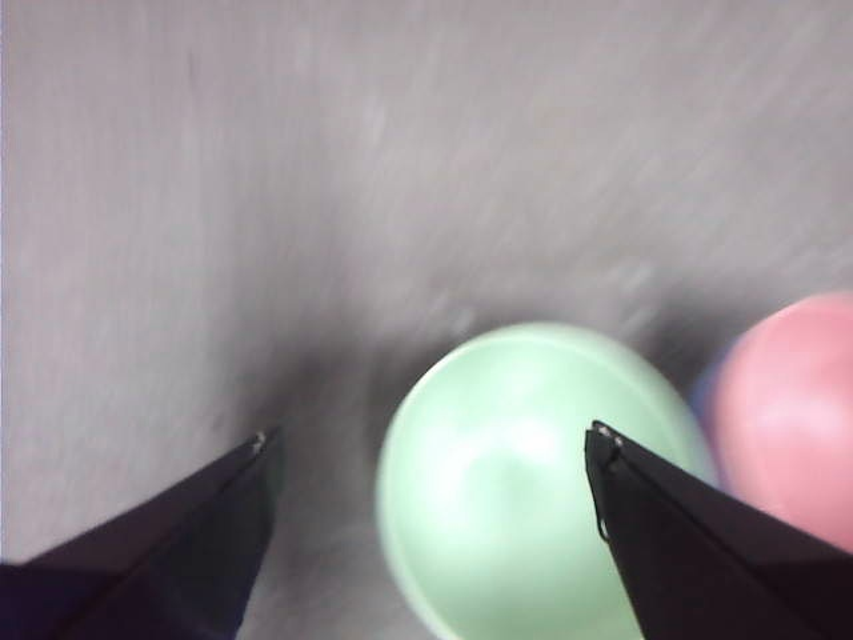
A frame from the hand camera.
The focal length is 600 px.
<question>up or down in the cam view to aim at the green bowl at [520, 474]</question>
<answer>down</answer>
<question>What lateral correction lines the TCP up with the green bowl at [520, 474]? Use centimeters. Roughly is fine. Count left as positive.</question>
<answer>-5</answer>
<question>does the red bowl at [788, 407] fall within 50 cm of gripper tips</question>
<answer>Yes</answer>
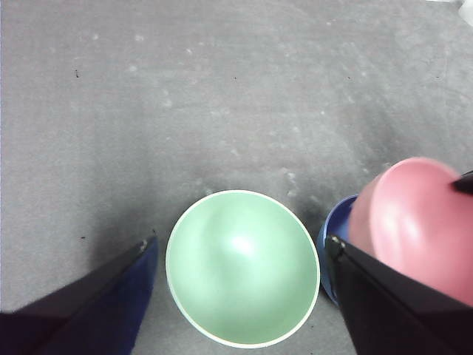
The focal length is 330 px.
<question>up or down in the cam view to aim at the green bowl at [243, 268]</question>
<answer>down</answer>
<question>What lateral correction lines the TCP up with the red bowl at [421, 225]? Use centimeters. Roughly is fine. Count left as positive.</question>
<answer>-18</answer>
